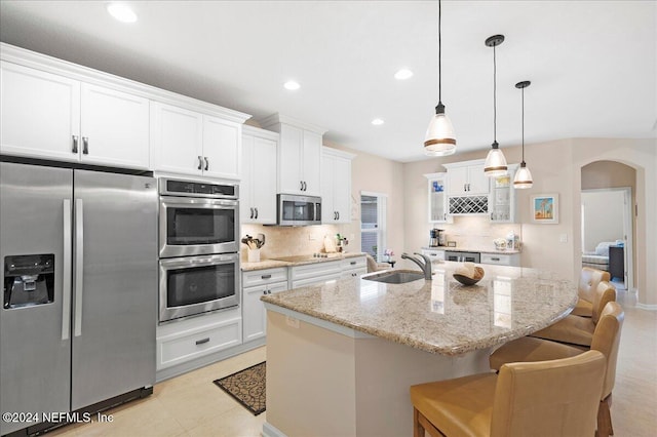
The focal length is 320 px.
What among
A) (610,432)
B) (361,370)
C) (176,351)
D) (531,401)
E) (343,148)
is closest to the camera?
(531,401)

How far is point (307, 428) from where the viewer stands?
1742 millimetres

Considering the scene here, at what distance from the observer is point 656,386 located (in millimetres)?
2680

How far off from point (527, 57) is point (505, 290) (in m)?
1.93

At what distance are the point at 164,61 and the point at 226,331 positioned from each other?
2537 millimetres

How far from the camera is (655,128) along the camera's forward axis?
4.46m

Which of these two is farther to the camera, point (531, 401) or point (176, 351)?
point (176, 351)

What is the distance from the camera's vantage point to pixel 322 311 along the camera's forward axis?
162 centimetres

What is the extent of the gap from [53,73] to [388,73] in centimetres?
256

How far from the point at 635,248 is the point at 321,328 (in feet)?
21.4

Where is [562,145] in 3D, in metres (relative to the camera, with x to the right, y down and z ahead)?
(3.74, -1.18, 5.12)

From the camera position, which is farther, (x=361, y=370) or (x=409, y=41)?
(x=409, y=41)

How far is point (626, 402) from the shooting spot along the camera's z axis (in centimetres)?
245

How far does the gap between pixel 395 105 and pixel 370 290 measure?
2.44 meters

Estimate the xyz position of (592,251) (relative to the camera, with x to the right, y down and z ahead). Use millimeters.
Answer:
(7040, 889, 8500)

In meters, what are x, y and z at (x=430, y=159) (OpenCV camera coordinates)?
(2.10, -1.21, 6.55)

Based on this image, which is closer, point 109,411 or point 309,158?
point 109,411

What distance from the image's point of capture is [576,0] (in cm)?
194

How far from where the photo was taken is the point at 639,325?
4.21 meters

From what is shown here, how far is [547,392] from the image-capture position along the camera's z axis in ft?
3.33

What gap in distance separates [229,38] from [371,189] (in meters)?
4.20

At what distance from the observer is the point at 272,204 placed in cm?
398

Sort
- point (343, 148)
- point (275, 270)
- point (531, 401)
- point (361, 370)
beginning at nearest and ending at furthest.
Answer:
point (531, 401) → point (361, 370) → point (275, 270) → point (343, 148)
